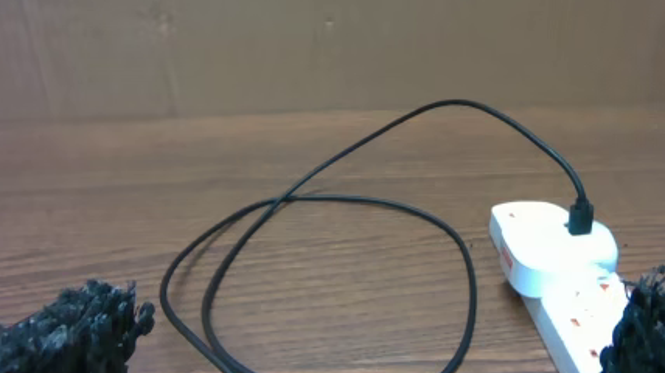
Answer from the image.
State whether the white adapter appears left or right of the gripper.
right
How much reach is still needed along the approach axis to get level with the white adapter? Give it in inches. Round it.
about 7 inches
